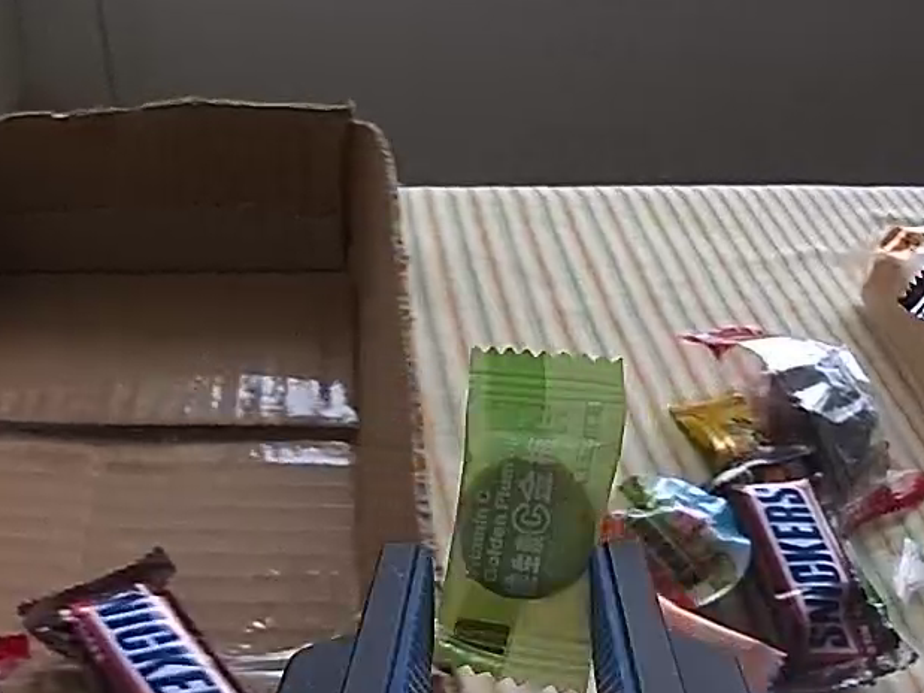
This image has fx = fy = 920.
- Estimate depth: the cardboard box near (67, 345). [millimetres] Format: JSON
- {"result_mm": 280}
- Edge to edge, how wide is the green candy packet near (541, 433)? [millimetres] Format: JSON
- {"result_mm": 20}
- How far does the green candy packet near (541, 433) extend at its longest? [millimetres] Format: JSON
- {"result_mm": 46}
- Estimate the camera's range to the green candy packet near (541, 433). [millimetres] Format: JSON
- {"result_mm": 126}
